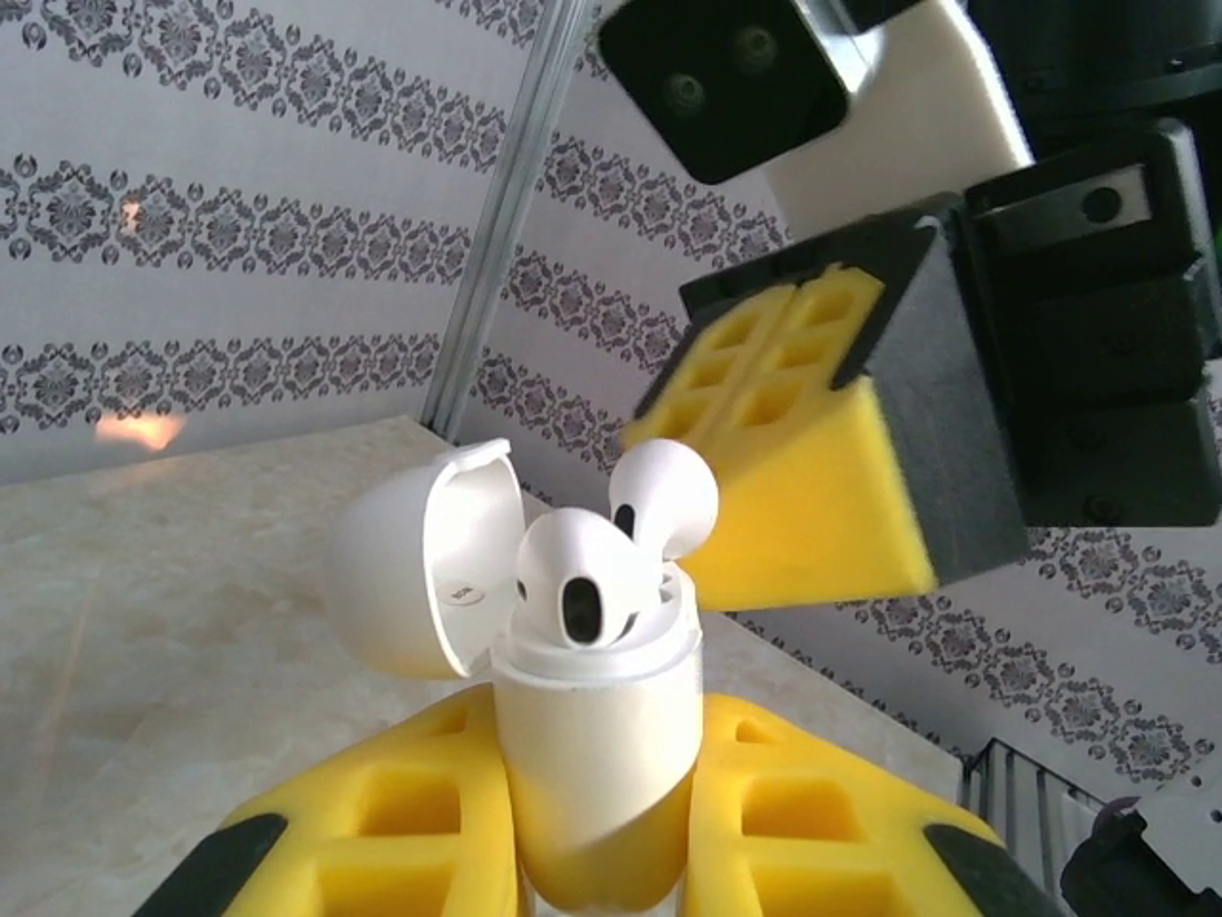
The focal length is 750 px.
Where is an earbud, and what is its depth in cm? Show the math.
Pixel: (663, 488)
Opposite edges: (623, 455), (705, 538)
Size in pixels = √((705 - 623)² + (538 - 455)²) = 117 px
Actual size ≈ 1.4 cm
Distance from the camera = focal length · actual size / size in pixels = 750 · 1.4 / 117 = 9.0 cm
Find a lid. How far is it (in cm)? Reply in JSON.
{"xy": [409, 577], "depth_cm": 6.8}
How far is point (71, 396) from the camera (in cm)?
57.9
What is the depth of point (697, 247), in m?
0.798
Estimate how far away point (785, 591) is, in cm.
11.1
